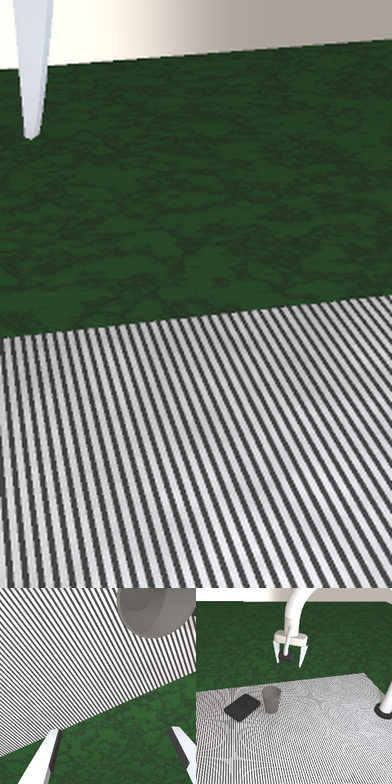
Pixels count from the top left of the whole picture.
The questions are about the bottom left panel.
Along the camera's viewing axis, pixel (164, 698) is 125.1 cm out.
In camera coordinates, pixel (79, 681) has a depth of 33.2 cm.
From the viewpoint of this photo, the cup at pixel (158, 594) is 23.2 cm away.
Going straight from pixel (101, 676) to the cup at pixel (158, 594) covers 16.6 cm.
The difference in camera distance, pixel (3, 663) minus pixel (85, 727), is -109.3 cm.
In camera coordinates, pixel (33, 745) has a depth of 152.4 cm.
